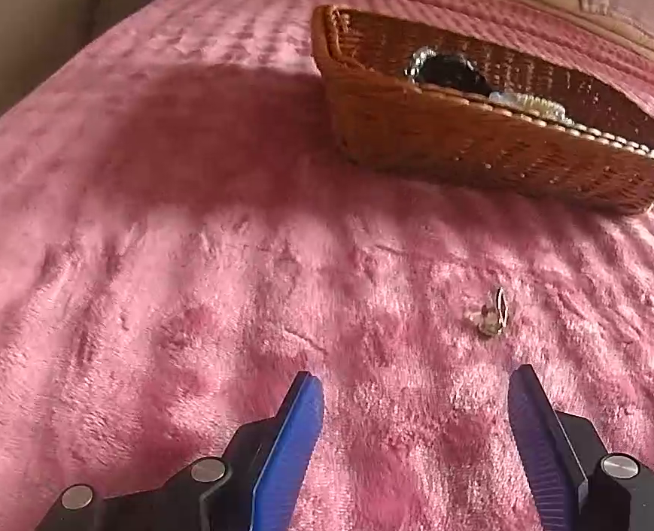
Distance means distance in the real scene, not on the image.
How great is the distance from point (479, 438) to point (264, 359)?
7.8 cm

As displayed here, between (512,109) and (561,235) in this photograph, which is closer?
(512,109)

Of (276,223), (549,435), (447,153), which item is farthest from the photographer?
(447,153)

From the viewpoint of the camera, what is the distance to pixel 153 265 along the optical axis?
0.179 metres

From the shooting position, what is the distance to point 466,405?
15.4 centimetres

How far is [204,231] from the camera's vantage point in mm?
199

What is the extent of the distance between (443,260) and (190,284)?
0.114 meters

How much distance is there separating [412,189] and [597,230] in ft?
0.425

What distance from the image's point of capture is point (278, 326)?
0.167 metres

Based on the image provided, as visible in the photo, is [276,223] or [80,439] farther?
[276,223]

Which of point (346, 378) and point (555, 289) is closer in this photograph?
point (346, 378)

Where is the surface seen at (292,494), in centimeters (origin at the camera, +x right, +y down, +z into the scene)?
(-0.9, 4.9, 9.1)

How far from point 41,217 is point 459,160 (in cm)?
22.2

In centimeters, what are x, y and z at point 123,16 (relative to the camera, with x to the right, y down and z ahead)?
(-76.8, -86.4, 136.7)

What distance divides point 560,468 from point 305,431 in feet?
0.190

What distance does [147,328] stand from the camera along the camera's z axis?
15.6 cm

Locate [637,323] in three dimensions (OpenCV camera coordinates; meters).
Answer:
(0.160, 0.031, 0.202)

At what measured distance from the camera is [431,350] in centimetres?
17.1

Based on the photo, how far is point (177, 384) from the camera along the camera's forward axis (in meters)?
0.142

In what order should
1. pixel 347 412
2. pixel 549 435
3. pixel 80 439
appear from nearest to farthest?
1. pixel 549 435
2. pixel 80 439
3. pixel 347 412

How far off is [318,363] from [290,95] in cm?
22.6

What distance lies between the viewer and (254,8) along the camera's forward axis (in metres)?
0.518

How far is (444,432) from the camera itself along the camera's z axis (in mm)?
145
